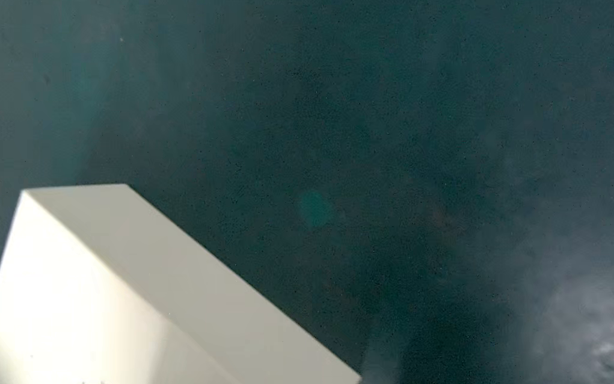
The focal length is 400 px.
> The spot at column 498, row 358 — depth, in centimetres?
10.2 cm
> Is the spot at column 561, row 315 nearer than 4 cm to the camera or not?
nope
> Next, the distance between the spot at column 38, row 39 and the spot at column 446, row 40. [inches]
5.4 in
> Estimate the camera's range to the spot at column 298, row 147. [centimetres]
11.5 cm
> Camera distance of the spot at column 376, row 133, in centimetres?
10.9 cm
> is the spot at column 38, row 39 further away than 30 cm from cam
nope
